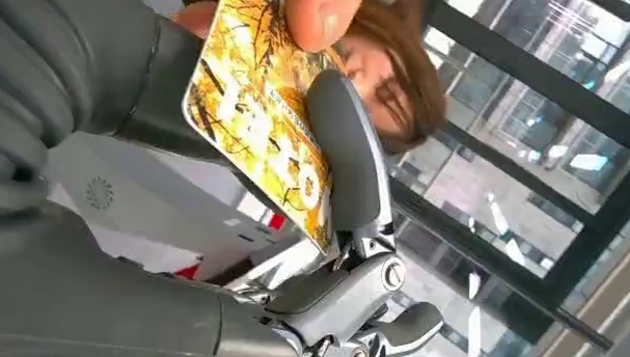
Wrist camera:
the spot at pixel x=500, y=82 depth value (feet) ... 11.0
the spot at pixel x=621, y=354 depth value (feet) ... 9.6
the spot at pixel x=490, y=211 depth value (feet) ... 11.4
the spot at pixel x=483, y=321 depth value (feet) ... 11.8
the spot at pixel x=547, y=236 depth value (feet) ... 10.8
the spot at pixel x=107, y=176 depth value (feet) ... 4.3
